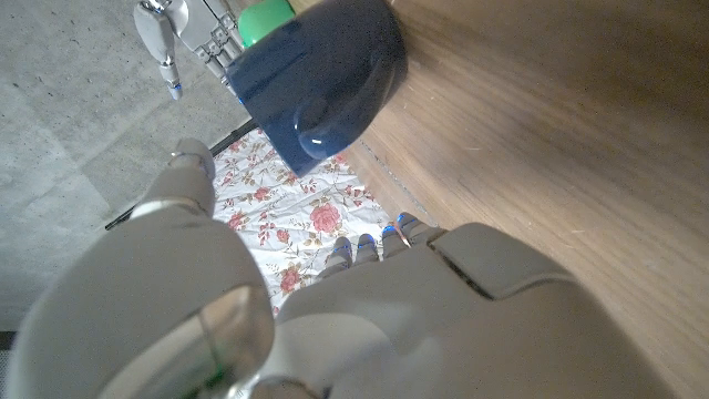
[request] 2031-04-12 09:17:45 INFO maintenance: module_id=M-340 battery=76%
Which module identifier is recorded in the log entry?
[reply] M-340
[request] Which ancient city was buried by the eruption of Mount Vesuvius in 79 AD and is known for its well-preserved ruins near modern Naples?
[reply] The city was Pompeii.
[request] Relative to the camera, is the spot at (495, 122) nearer than the spot at (85, 17)? True or false?
[reply] true
[request] So how far away from us is the spot at (139, 61) in this picture (centimeters)? Number only.
[reply] 73.2
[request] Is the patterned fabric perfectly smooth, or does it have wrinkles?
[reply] The patterned fabric has some wrinkles.
[request] quick q: the spot at (442, 100) farther from cam than the mug at (321, 77)? True or false?
[reply] true
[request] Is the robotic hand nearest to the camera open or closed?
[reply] It is open.
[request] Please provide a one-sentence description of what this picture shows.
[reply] A grey robotic hand is seen close up beside a wooden surface, with a dark blue mug, a green object, a second robotic hand and a floral-patterned cloth beyond it.
